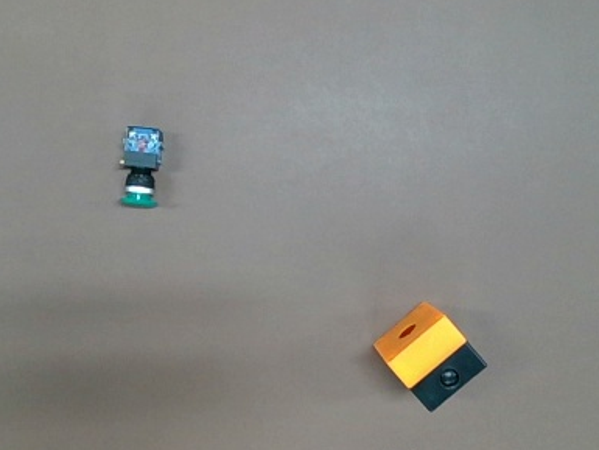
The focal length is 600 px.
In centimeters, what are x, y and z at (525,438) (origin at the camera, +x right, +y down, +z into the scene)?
(24.5, 23.2, 66.6)

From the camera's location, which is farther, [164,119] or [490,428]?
[490,428]

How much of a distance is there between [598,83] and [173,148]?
44.0 centimetres

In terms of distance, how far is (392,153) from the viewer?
63.5cm

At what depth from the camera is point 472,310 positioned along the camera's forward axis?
2.139 ft

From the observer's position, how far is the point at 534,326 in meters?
0.66

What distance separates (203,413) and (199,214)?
0.22m

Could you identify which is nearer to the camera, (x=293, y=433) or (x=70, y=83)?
(x=70, y=83)

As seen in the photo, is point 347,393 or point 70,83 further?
point 347,393

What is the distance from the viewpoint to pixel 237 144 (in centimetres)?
62.4

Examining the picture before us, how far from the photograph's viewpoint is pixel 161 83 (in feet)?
2.02

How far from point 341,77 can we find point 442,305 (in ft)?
0.86

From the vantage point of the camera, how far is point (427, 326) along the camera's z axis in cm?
58.4

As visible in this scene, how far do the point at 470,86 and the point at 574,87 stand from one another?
10.7 cm

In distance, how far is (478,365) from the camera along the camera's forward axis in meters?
0.58

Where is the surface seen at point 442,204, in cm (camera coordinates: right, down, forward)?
(14.8, -2.1, 64.2)

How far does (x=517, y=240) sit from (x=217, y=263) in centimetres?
31.6

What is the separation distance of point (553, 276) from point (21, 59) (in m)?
0.60

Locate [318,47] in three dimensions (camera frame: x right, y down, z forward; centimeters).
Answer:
(1.8, -18.0, 62.3)

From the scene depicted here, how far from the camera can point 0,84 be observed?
603 mm

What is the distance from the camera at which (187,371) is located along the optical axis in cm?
63.7
